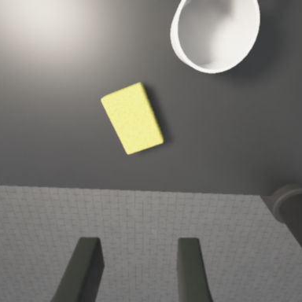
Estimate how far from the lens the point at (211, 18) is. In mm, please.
About 275 millimetres
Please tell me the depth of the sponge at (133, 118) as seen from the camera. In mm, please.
About 316 millimetres
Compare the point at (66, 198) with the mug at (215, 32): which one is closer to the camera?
The mug at (215, 32)
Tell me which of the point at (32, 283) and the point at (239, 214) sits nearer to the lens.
The point at (239, 214)
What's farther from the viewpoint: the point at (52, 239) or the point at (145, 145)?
The point at (52, 239)
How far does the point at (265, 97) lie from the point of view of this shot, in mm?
About 320 millimetres
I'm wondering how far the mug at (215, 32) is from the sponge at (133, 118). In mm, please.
About 164 millimetres
